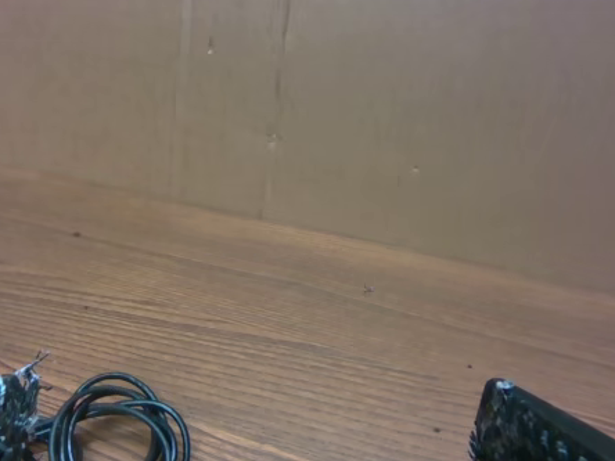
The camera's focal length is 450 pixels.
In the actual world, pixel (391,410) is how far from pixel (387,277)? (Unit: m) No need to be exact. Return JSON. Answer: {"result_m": 0.22}
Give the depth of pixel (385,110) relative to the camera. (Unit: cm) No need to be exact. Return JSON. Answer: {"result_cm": 58}
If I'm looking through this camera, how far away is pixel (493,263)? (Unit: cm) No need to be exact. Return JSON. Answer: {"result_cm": 62}
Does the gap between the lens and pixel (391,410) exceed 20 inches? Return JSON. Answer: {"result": false}
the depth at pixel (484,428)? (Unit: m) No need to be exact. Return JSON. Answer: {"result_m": 0.10}
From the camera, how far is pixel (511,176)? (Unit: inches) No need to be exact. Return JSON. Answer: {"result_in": 23}
